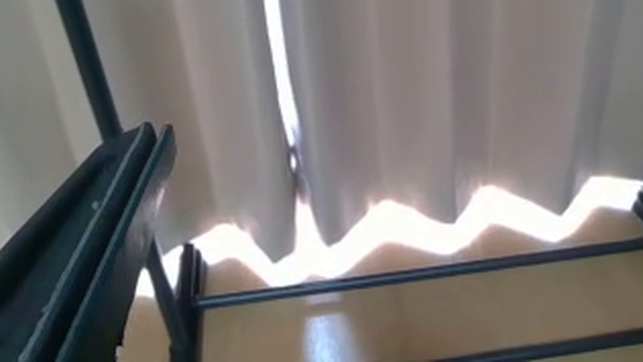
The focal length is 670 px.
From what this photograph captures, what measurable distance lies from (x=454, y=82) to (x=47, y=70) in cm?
52.6

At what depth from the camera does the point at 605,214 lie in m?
1.032

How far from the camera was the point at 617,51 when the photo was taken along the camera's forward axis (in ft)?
2.928

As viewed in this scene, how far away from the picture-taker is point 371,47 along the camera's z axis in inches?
33.90

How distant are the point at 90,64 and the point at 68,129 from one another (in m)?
0.339

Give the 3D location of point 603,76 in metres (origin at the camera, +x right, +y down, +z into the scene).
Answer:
(0.393, -0.147, 0.901)

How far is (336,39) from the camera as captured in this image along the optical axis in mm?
837

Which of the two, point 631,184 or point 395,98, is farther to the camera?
point 631,184

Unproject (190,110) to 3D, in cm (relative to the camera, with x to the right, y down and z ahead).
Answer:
(-18.0, -9.8, 92.6)

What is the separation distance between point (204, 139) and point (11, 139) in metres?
0.252

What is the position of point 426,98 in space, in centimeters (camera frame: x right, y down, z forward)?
(14.2, -11.3, 89.2)

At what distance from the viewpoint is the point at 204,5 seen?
0.796m

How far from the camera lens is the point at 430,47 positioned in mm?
836

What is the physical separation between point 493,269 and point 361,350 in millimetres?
236

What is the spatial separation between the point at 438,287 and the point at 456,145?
21.0 centimetres

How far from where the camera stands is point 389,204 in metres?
1.035

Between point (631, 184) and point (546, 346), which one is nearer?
point (546, 346)

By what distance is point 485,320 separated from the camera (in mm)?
914

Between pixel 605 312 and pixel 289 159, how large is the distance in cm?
48.8

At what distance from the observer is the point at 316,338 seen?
0.924 m
